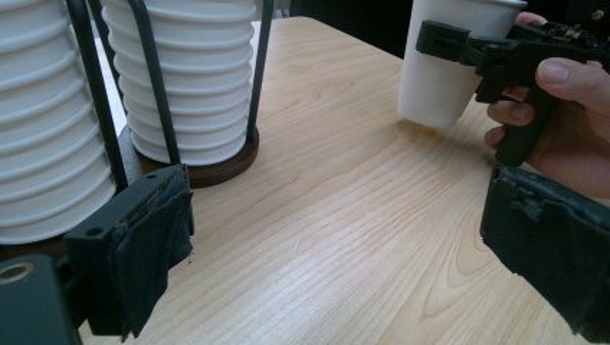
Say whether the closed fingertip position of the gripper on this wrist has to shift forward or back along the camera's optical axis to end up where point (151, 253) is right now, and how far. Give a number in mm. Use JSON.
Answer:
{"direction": "back", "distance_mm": 41}

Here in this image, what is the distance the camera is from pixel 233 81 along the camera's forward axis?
0.200 m

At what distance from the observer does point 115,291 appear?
63 millimetres

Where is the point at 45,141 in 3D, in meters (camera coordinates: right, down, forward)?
(-0.116, -0.014, 0.139)

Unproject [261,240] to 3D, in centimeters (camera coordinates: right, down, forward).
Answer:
(-2.8, 4.3, 19.9)

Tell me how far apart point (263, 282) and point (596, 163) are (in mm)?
271

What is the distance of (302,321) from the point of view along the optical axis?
0.539ft

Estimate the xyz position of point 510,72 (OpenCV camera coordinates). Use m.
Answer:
(0.144, -0.070, 0.217)

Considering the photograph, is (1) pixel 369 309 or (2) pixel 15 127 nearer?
(2) pixel 15 127

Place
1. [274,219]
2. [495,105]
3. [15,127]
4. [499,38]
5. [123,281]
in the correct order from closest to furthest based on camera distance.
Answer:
[123,281], [15,127], [274,219], [499,38], [495,105]

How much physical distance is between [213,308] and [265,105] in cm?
21.7

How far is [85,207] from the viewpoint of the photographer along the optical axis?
0.563 feet

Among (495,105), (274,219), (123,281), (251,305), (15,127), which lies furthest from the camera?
(495,105)

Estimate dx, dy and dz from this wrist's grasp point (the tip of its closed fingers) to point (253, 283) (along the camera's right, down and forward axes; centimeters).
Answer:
(-3.8, 5.6, 6.3)

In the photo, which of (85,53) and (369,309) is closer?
(85,53)

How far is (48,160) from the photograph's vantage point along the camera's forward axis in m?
0.143

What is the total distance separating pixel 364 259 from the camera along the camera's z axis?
0.199 meters

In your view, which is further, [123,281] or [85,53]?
[85,53]

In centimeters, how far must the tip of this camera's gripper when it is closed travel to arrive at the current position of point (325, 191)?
12.8

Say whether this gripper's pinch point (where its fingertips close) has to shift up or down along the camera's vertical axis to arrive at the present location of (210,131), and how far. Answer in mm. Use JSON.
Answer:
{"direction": "up", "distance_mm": 35}

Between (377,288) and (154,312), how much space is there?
12.3cm

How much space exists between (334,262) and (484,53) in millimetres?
174

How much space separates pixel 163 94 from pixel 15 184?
81 mm

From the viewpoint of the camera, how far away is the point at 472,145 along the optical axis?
0.327 meters

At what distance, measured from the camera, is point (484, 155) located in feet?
1.035

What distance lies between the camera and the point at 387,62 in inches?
18.88

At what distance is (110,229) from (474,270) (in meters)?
0.215
